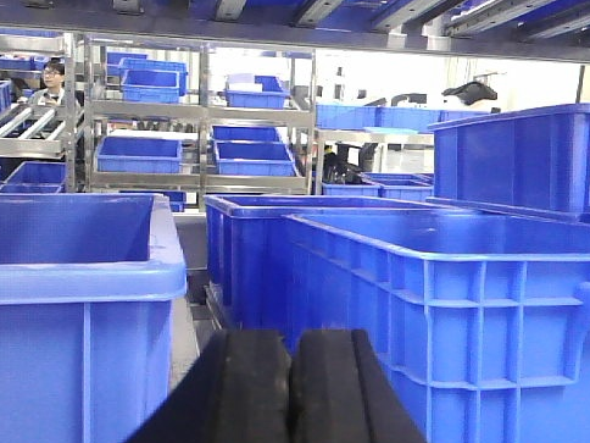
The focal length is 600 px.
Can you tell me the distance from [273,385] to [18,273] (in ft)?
0.660

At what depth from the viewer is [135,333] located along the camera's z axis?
28.3 centimetres

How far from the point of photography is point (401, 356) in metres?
0.384

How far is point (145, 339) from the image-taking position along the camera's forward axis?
0.287m

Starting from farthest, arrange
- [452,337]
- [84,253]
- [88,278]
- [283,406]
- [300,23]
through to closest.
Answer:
[300,23], [84,253], [452,337], [88,278], [283,406]

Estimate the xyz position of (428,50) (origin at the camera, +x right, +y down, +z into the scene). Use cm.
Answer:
(24.2, -31.0, 108.6)

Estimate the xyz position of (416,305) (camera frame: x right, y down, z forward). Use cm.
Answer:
(7.2, 5.0, 36.2)

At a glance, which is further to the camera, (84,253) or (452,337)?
(84,253)

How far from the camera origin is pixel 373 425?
0.279 ft

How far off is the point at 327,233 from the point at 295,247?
12.9cm

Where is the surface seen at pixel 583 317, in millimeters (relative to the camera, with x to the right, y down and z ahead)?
(173, 58, 370)

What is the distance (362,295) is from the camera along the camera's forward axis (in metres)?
0.445

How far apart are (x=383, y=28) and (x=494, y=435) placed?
814mm

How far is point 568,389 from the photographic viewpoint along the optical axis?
1.261 ft

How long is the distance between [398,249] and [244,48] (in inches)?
30.23

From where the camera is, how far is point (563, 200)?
0.853 m

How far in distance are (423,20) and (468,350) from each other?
0.826 m

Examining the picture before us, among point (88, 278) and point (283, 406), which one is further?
point (88, 278)

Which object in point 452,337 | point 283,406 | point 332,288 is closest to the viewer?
point 283,406

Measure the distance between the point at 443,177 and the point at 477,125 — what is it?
129 mm

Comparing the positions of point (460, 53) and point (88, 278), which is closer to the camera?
point (88, 278)

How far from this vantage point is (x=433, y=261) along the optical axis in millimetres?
347

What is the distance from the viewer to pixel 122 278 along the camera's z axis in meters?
0.267
